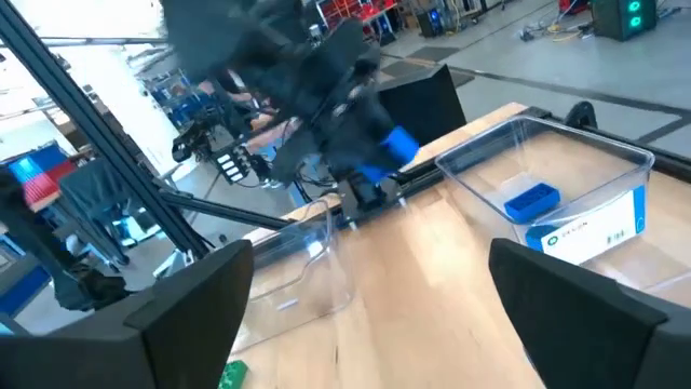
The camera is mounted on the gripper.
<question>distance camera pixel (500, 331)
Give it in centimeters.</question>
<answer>About 37.1 cm.</answer>
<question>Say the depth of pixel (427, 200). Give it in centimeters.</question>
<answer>About 64.6 cm.</answer>
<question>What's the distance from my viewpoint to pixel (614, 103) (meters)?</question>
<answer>About 2.143 m.</answer>
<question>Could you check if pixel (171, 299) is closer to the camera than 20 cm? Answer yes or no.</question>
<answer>Yes.</answer>
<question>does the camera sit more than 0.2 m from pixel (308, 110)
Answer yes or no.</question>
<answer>Yes.</answer>
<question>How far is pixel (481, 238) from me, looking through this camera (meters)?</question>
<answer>About 0.502 m.</answer>
